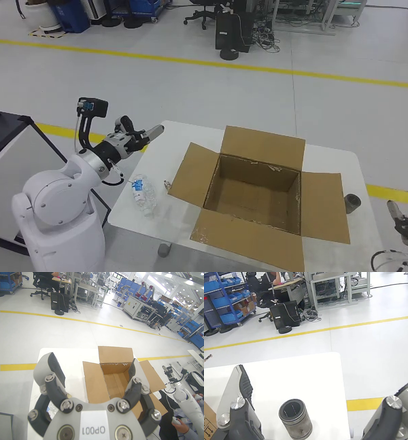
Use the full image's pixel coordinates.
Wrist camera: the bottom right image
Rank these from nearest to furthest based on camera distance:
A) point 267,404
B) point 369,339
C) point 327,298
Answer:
point 267,404 → point 369,339 → point 327,298

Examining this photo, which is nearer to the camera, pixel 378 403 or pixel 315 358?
pixel 315 358

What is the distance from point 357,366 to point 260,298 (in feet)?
9.29

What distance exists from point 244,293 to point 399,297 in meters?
3.81

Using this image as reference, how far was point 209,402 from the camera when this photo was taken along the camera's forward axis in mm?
462

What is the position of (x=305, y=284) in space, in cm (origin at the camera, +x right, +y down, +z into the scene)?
(-1.5, -185.1, 367.6)

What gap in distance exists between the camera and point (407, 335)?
154.7cm

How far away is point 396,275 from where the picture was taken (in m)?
4.12

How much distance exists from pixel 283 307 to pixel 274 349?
904mm

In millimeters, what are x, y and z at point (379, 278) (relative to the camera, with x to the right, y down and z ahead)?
(2339, -2438, 4277)

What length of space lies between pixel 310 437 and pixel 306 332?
2.08 metres

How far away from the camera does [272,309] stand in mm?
2616

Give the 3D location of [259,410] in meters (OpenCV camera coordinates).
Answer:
(-0.118, 0.142, 0.379)

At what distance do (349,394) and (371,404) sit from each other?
172mm

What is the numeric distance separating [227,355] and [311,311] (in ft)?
5.84

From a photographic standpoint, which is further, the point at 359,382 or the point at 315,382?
the point at 359,382

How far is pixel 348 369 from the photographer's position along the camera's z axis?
4.442ft

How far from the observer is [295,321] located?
8.871ft

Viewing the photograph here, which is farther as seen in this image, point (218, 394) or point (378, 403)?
point (378, 403)

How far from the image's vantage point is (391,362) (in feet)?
4.22

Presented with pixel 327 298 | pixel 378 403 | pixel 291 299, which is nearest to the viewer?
pixel 378 403

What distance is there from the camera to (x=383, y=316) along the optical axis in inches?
81.85

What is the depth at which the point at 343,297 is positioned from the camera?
3.58 metres
